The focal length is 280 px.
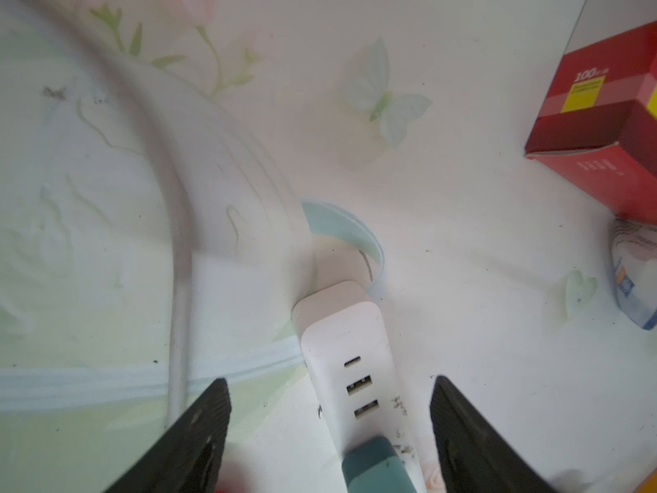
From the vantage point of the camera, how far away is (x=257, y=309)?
0.458 ft

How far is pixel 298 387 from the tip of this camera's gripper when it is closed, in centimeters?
6.6

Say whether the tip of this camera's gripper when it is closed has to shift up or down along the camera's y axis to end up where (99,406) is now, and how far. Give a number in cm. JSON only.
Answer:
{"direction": "down", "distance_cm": 2.1}

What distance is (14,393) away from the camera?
12.0 centimetres

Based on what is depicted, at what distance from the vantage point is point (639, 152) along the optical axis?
12.6cm

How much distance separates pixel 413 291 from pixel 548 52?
0.15 metres

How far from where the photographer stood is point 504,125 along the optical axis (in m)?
0.15

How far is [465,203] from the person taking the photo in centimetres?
15.9

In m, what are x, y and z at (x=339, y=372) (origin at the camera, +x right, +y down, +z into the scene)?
(0.005, 0.054, 0.130)

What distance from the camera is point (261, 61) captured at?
0.388 ft

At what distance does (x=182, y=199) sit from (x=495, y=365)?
21.5cm

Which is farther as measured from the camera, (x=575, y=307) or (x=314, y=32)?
(x=575, y=307)

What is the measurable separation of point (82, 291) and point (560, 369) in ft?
1.00

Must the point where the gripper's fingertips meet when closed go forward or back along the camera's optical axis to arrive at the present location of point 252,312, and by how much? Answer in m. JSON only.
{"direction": "forward", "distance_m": 0.043}

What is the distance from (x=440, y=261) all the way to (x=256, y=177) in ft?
0.37

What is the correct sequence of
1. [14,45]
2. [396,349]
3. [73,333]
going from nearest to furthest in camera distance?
[14,45], [73,333], [396,349]

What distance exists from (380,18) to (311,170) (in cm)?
7.4

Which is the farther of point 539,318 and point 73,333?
point 539,318

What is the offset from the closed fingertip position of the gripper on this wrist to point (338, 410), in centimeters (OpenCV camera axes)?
(0.3, 2.6, 3.8)

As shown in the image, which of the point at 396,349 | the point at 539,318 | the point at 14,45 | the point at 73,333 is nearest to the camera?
the point at 14,45

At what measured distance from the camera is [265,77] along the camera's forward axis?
0.394ft

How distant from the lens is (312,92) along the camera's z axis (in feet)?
0.41

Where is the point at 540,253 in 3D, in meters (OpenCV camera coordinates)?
(0.142, 0.004, 0.182)

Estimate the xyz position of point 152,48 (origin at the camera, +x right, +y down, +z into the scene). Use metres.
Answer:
(-0.069, -0.073, 0.108)

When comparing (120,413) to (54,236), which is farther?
(120,413)

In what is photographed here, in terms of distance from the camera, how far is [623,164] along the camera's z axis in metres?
0.13

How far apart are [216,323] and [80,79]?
4.19 inches
